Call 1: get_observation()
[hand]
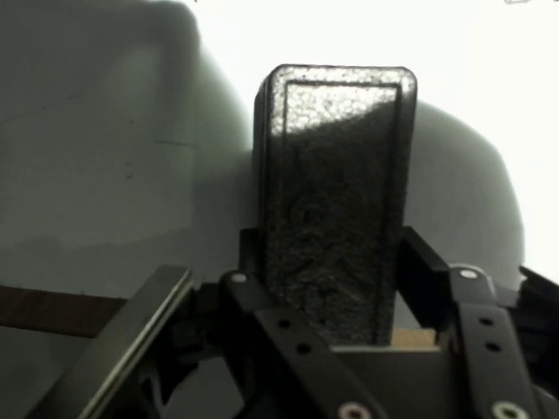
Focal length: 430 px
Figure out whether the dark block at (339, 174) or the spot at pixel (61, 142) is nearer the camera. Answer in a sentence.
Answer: When the spot at pixel (61, 142) and the dark block at (339, 174) are compared by distance to the camera, the closer is the dark block at (339, 174).
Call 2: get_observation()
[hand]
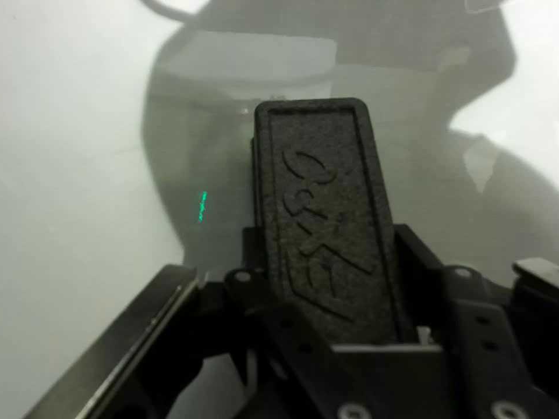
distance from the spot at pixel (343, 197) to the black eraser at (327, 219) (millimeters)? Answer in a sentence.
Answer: As the crow flies, the spot at pixel (343, 197) to the black eraser at (327, 219) is 12 mm.
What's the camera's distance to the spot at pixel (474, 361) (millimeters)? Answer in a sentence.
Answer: From the viewpoint of this photo, the spot at pixel (474, 361) is 84 mm away.
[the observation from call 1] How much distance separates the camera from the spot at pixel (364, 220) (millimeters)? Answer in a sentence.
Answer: Measured from the camera, the spot at pixel (364, 220) is 148 mm away.
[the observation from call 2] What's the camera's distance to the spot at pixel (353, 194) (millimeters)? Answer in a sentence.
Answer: The z-distance from the camera to the spot at pixel (353, 194) is 165 mm.
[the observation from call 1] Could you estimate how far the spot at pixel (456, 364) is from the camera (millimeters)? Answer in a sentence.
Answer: Relative to the camera, the spot at pixel (456, 364) sits at a depth of 88 mm.
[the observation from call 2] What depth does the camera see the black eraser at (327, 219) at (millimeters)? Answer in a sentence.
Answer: The image puts the black eraser at (327, 219) at a depth of 158 mm.
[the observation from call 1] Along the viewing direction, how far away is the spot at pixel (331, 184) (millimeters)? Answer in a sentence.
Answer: The camera sees the spot at pixel (331, 184) at a depth of 146 mm.
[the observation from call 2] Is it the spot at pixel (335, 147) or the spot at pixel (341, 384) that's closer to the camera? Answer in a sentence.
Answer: Between the spot at pixel (335, 147) and the spot at pixel (341, 384), the one more in the foreground is the spot at pixel (341, 384).
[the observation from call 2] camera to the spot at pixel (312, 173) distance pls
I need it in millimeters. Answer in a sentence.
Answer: The spot at pixel (312, 173) lies at roughly 168 mm from the camera.
